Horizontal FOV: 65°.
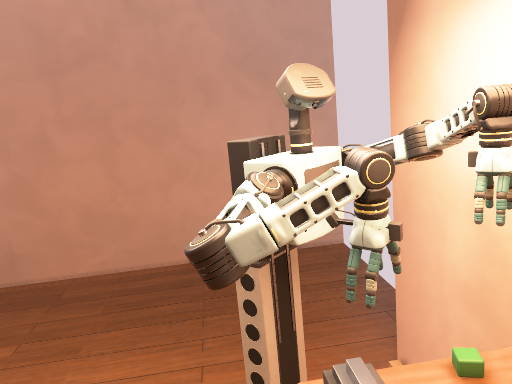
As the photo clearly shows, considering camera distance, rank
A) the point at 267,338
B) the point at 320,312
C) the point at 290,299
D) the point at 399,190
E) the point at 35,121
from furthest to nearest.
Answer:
the point at 35,121, the point at 320,312, the point at 399,190, the point at 290,299, the point at 267,338

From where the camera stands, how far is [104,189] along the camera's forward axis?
3.62 m

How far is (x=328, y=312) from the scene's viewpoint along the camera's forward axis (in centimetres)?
266.8

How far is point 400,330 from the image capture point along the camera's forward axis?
1951 millimetres

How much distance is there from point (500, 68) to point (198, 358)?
2026 millimetres

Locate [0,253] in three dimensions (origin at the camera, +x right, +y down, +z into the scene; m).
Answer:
(-2.313, 0.557, 3.614)

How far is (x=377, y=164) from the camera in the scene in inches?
25.66

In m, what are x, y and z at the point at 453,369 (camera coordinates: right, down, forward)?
(0.410, 0.369, 0.829)

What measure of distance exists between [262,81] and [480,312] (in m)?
2.79

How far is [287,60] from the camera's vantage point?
11.876ft

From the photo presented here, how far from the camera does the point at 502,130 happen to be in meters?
0.77

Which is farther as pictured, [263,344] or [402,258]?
[402,258]

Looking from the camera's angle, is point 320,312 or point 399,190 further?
point 320,312

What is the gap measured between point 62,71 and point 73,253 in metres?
1.62

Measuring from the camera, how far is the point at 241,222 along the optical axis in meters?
0.68

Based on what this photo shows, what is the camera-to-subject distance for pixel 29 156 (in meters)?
3.50

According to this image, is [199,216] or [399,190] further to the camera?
[199,216]

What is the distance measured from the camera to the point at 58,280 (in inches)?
146.42

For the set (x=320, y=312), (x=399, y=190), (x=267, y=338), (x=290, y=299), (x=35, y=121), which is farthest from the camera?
(x=35, y=121)

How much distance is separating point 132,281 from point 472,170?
9.833 feet

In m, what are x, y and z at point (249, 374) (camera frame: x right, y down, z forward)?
(-0.021, 0.594, 1.300)

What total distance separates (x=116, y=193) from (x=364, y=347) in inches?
98.42

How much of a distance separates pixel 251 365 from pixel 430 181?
0.94 m
